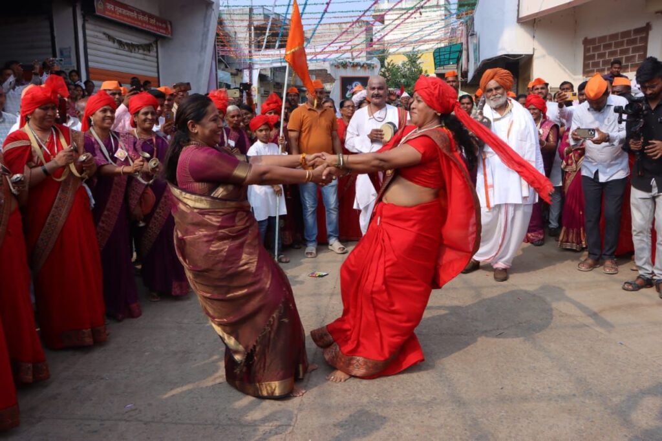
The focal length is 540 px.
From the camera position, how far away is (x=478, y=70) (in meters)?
16.7

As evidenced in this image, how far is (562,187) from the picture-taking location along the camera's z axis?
7.15 metres

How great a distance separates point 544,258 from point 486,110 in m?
1.96

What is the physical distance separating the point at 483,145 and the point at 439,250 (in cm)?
221

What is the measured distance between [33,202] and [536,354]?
12.1ft

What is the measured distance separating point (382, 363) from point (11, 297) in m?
2.30

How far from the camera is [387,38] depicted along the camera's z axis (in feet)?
143

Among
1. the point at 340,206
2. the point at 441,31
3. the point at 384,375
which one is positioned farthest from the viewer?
the point at 441,31

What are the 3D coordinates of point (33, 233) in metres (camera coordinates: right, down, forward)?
(-2.11, 0.09, 3.82)

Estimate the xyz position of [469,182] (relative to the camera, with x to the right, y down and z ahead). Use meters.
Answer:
(0.89, -0.25, 3.45)

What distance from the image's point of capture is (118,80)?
1134 centimetres

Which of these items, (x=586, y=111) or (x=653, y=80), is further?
(x=586, y=111)

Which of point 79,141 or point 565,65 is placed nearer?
point 79,141

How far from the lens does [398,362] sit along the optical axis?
3.48 m

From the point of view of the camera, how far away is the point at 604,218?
5.78 m

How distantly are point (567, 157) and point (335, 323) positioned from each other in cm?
442

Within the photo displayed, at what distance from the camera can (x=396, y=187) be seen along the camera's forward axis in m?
3.48

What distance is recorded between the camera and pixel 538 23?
12102mm

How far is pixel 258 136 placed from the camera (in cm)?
642

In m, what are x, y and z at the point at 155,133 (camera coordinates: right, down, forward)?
(-1.63, -0.81, 5.00)

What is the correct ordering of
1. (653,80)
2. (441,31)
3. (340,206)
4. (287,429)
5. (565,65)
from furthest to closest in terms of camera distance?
(441,31), (565,65), (340,206), (653,80), (287,429)

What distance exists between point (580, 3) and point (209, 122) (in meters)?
9.41
